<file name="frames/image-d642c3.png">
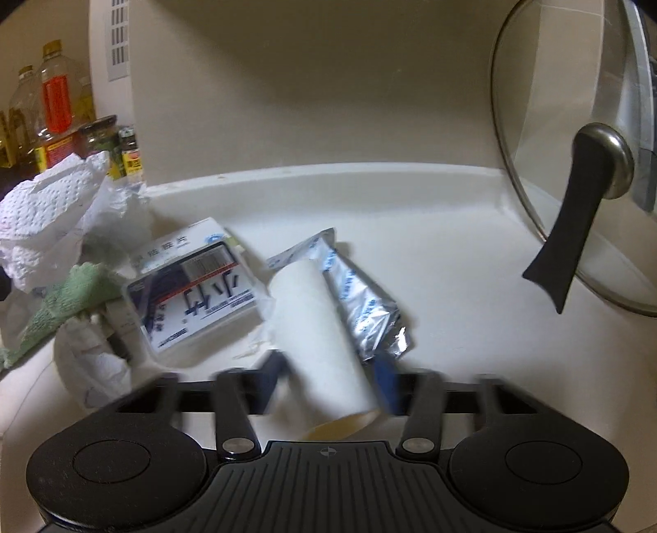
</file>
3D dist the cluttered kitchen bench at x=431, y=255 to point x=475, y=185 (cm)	15
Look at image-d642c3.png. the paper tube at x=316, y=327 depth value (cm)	16
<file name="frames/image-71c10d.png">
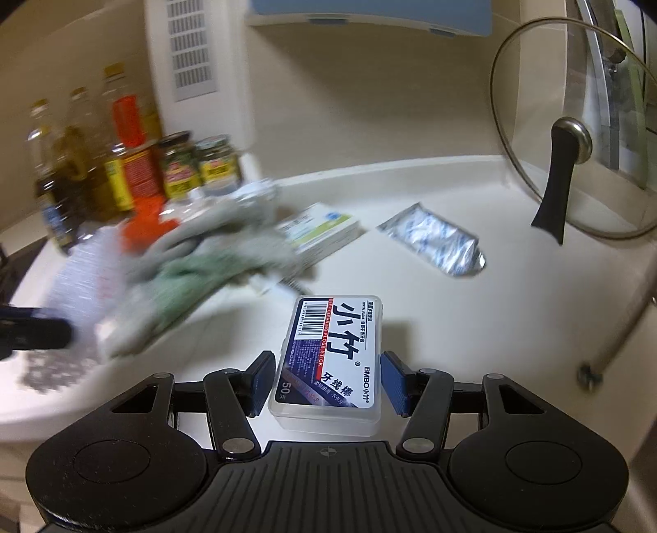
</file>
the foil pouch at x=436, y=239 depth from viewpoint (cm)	32
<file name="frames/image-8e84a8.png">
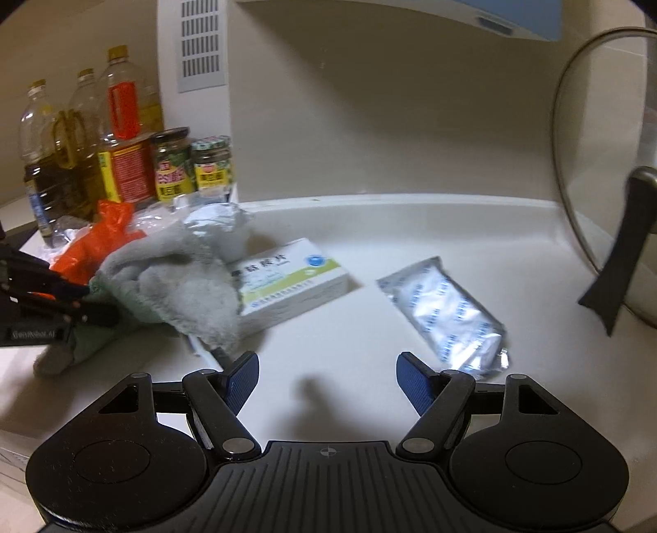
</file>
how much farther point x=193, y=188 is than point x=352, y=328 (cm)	18
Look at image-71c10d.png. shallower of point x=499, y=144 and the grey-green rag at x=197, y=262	grey-green rag at x=197, y=262
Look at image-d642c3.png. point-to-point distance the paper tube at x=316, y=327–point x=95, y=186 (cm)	13
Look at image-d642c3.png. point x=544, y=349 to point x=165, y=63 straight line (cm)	40
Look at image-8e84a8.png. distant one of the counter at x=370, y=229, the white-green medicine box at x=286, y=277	counter
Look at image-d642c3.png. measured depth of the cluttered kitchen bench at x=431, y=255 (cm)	29
